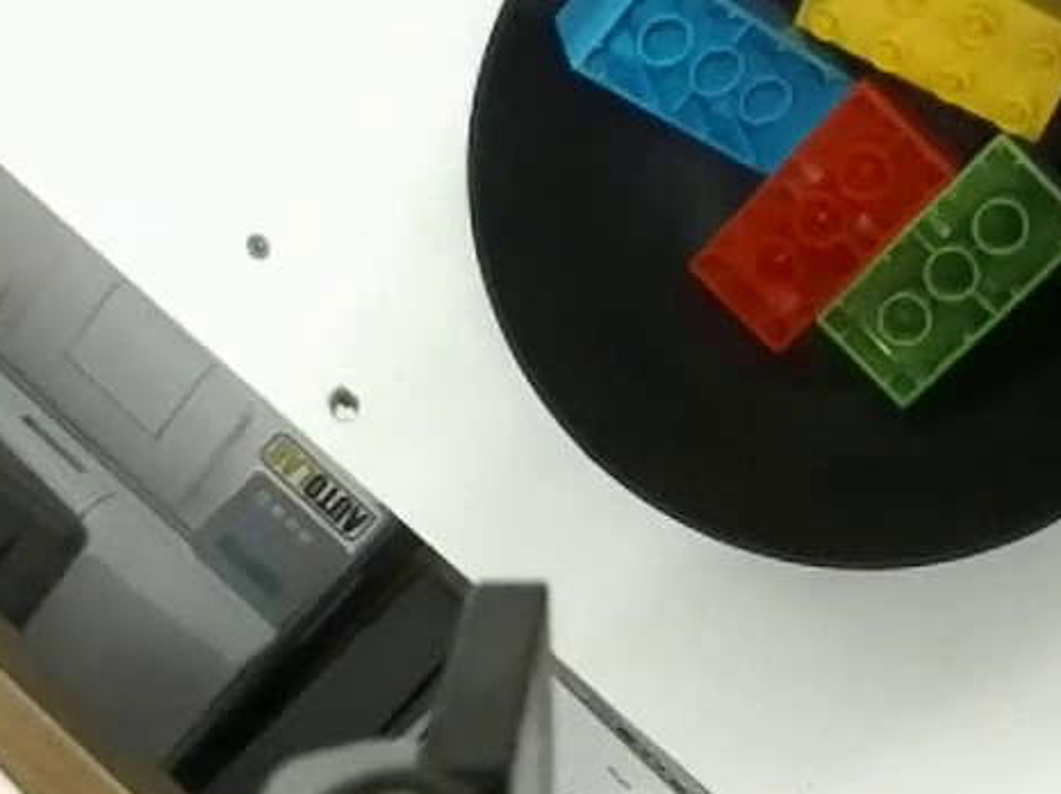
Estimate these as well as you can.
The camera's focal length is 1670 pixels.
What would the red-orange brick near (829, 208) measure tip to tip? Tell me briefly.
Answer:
I make the red-orange brick near (829, 208) about 6.6 cm.
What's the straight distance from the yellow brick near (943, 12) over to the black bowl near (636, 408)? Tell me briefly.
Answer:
It comes to 11.8 cm.
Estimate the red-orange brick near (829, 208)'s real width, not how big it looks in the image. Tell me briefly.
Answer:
That'd be about 3.1 cm.
